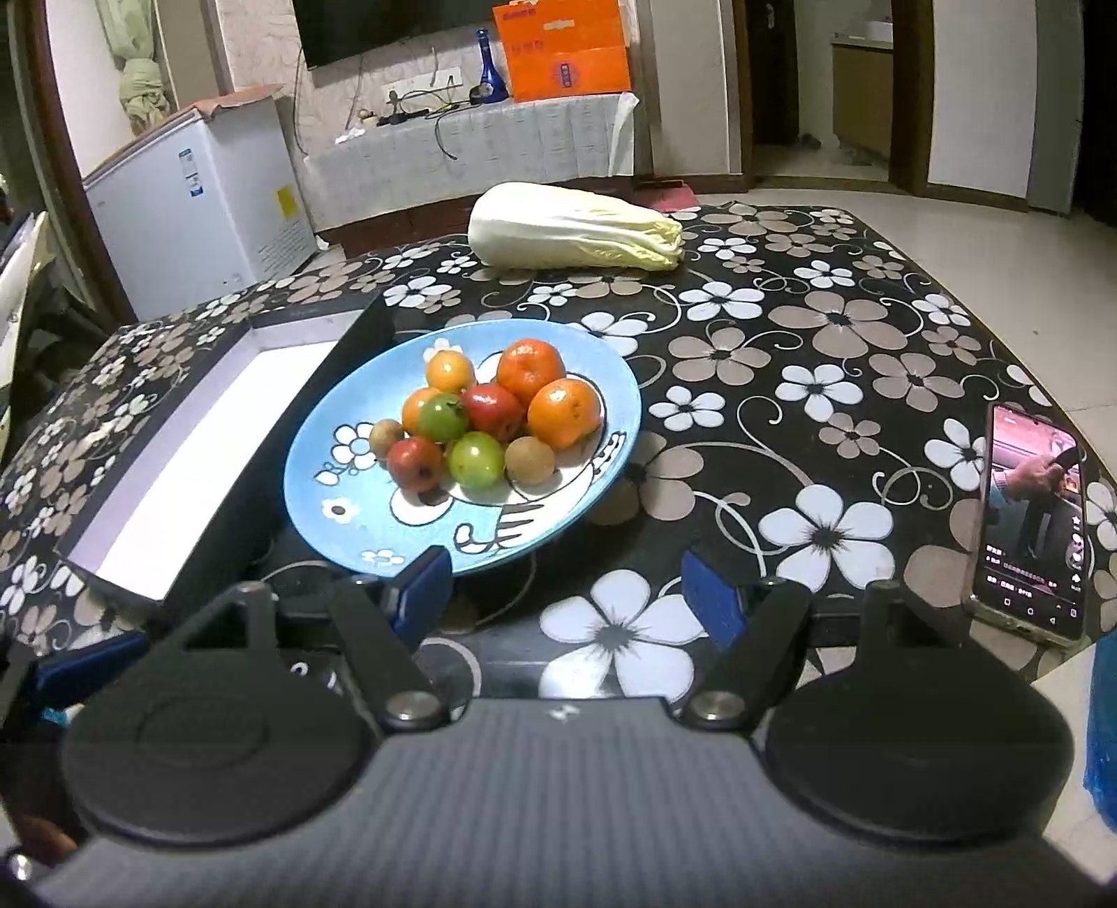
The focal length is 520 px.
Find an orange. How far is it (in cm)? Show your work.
Location: (564, 411)
Endpoints: (531, 434), (594, 391)
Apparent span = √((594 − 531)² + (434 − 391)²) = 76 px
Real span ≈ 4.0 cm
Distance from the camera = focal length × real span ÷ apparent span = 520 × 4.0 ÷ 76 = 27.4 cm
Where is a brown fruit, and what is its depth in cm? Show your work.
Location: (529, 462)
Endpoints: (505, 461), (555, 461)
Apparent span = 555 − 505 = 50 px
Real span ≈ 2.6 cm
Distance from the camera = focal length × real span ÷ apparent span = 520 × 2.6 ÷ 50 = 27.0 cm
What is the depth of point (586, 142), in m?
1.589
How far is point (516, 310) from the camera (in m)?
0.438
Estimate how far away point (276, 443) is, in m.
0.280
